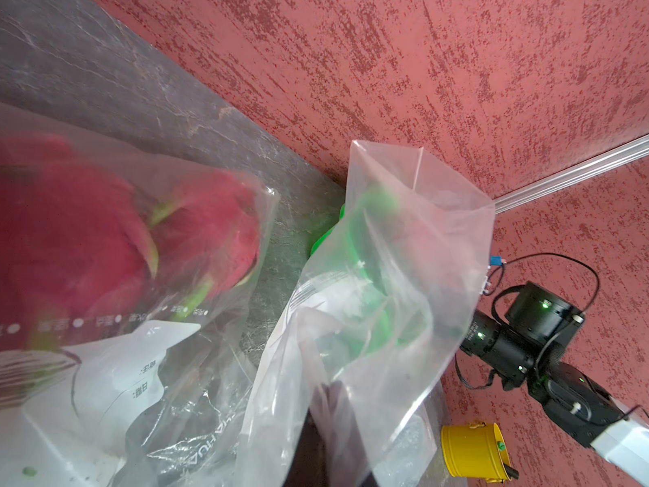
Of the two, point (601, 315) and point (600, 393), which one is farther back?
point (601, 315)
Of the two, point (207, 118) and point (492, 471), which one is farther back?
point (492, 471)
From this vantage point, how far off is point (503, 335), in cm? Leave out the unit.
37.7
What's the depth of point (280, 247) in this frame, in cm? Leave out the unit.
39.3
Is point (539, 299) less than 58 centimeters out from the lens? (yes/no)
Yes.
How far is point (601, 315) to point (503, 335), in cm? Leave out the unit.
48.3
